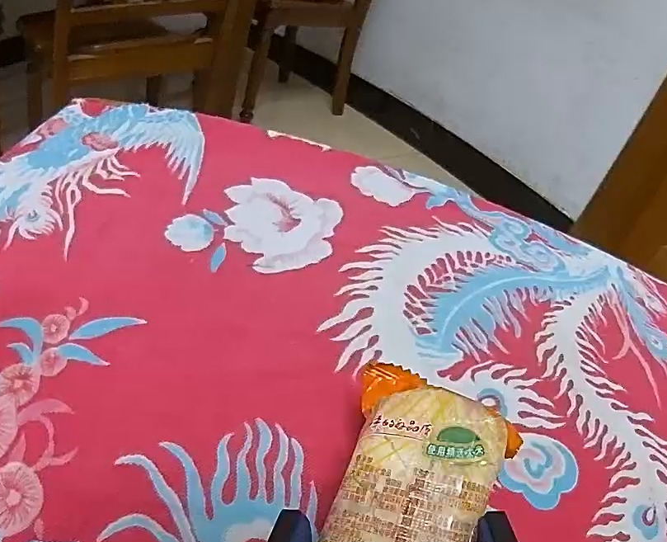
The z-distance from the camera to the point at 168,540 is 12cm.
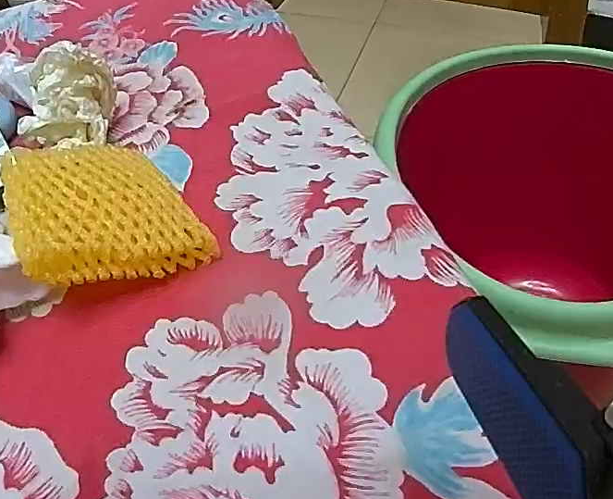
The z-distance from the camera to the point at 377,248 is 25cm.
